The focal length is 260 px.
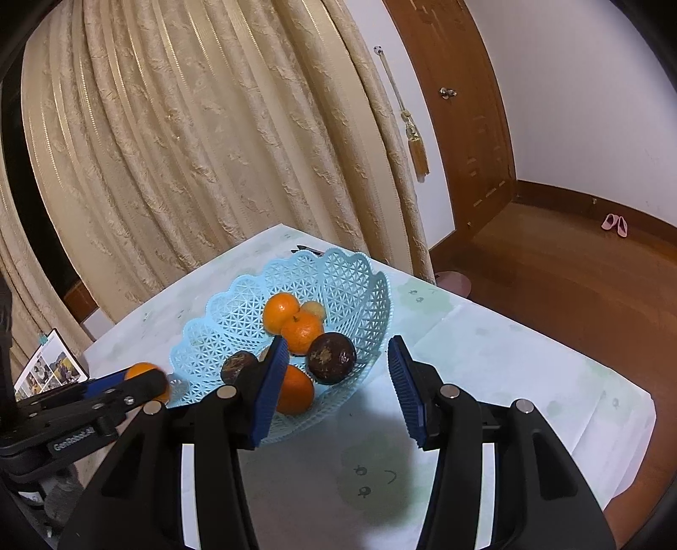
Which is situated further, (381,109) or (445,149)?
(445,149)

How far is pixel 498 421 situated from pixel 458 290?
4.322ft

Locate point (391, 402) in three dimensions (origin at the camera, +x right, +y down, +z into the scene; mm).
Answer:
(39, 87, 164)

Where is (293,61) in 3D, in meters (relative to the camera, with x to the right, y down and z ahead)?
(-0.139, -0.709, 0.629)

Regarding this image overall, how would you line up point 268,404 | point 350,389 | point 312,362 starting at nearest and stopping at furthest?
point 268,404, point 350,389, point 312,362

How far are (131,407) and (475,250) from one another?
1723 mm

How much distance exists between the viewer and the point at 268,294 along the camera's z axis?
0.950 feet

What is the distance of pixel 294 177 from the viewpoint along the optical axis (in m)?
0.774

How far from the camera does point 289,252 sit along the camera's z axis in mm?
449

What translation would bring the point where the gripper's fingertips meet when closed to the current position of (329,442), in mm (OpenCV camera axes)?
(-5, 76, 23)

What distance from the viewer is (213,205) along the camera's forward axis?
658mm

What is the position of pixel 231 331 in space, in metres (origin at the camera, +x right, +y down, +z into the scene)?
(-0.115, 0.059, 0.269)

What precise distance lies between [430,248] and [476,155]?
73.5 cm

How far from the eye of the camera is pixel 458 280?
1.304 metres

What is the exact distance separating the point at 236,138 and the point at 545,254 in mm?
1689

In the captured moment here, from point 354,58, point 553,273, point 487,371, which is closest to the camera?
point 487,371

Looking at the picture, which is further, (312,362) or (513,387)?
(312,362)

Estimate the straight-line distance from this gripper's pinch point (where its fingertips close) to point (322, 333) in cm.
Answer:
9.1

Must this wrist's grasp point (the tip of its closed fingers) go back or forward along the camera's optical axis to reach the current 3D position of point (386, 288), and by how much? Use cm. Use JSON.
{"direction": "forward", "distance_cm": 5.7}

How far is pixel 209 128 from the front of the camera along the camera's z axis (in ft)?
2.102

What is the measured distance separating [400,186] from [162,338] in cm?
88.0

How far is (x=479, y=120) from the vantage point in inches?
50.99

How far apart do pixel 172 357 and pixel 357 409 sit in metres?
0.176

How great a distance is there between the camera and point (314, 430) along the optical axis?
0.538 feet

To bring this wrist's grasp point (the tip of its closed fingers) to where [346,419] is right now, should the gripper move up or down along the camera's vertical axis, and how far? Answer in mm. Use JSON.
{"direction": "down", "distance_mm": 63}

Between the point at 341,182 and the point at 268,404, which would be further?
the point at 341,182

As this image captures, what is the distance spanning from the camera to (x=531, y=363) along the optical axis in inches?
5.48
